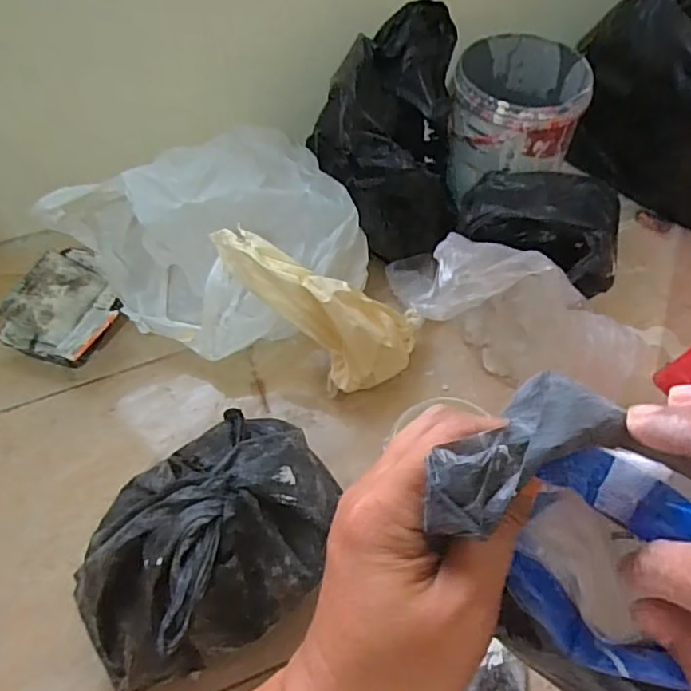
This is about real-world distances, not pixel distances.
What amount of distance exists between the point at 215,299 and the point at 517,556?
1.745 ft

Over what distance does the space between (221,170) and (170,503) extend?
0.413m

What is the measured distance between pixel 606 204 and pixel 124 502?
0.681m

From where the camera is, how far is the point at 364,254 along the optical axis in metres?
0.779

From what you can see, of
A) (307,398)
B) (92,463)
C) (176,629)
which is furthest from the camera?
(307,398)

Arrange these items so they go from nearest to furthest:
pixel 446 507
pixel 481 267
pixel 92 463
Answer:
pixel 446 507
pixel 481 267
pixel 92 463

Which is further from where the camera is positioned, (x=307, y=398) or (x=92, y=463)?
(x=307, y=398)

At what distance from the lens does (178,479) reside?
0.510 meters

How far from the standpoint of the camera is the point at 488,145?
799 millimetres

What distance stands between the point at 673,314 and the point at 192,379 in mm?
652

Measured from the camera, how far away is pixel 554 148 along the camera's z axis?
78.3cm

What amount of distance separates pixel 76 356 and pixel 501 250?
0.523 meters

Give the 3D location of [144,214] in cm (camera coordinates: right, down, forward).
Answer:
(-23.3, -15.2, 67.2)

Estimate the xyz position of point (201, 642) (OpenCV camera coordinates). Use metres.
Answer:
(-0.135, 0.278, 0.543)

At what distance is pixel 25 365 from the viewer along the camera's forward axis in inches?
30.24

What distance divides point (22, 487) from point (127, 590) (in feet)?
0.792

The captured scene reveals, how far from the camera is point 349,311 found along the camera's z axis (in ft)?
2.112

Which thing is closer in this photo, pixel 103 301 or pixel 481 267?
pixel 481 267

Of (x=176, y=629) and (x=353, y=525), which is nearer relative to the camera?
(x=353, y=525)

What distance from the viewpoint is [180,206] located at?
0.689 meters

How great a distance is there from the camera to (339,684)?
19.4cm

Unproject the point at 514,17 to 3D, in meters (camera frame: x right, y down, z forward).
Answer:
(0.284, -0.552, 0.975)

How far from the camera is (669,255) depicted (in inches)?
33.53
